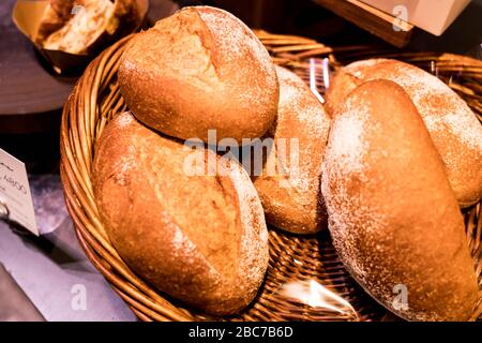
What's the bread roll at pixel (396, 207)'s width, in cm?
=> About 8.4 centimeters, judging by the image.
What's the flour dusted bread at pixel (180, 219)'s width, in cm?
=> About 10.2 centimeters, judging by the image.
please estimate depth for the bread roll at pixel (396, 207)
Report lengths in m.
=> Roughly 0.464 meters from the viewpoint.
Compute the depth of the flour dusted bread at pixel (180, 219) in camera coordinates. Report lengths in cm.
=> The flour dusted bread at pixel (180, 219) sits about 48.3 centimeters away.
